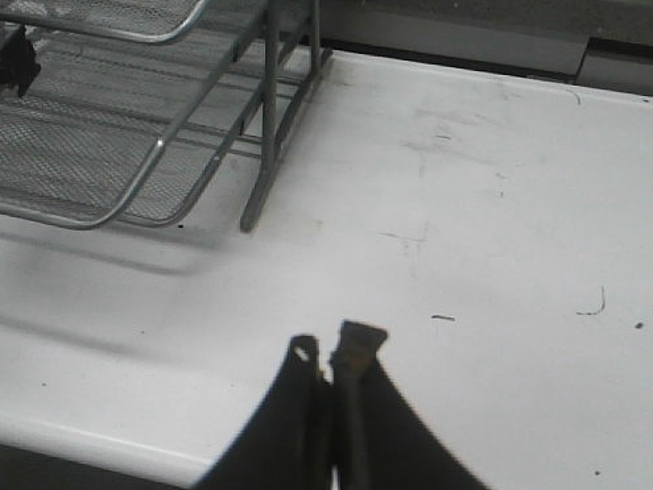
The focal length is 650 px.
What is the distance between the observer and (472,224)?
0.501 meters

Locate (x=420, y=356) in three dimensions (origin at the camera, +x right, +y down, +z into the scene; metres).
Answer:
(0.058, 0.069, 0.409)

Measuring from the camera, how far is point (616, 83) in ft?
2.145

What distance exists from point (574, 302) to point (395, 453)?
0.406 meters

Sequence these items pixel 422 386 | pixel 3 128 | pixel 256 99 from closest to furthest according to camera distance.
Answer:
pixel 422 386 < pixel 256 99 < pixel 3 128

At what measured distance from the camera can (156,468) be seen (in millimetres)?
351

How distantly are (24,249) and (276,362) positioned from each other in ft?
0.646

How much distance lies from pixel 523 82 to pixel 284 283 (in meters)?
0.371

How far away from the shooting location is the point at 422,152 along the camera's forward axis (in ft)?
1.858

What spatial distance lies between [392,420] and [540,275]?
16.02 inches

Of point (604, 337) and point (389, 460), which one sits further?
point (604, 337)

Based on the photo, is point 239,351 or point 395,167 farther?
point 395,167

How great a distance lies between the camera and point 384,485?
70mm

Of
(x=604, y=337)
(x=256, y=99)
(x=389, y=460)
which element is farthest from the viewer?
(x=256, y=99)

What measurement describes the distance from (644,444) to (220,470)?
36.6 cm

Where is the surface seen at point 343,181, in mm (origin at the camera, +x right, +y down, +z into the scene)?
(14, -52, 529)

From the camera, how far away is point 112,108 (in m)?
0.546

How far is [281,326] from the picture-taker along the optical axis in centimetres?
41.9

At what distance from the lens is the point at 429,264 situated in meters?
0.467

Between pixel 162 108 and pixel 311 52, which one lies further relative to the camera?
pixel 311 52

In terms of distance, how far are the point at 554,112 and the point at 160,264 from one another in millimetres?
403

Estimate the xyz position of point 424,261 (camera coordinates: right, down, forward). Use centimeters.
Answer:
(7.0, 1.2, 46.9)

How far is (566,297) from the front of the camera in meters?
0.453
